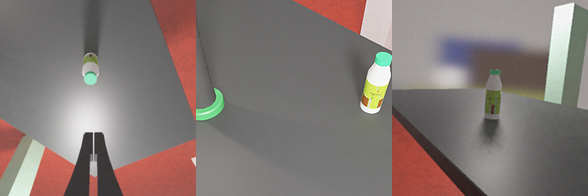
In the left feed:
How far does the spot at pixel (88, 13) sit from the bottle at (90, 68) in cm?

About 16.0 centimetres apart.

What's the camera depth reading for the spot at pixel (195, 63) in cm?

Around 124.9 centimetres.

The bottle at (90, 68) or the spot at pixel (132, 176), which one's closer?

The bottle at (90, 68) is closest.

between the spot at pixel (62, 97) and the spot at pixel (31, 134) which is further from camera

the spot at pixel (31, 134)

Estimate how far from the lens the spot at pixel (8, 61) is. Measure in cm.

It's about 42.4 centimetres away.

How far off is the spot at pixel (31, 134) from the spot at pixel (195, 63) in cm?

About 147.3 centimetres, straight-line.

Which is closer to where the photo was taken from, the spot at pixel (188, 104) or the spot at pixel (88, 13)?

The closer one is the spot at pixel (88, 13).

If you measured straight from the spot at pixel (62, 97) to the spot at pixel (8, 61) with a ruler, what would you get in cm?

It comes to 20.9 centimetres.

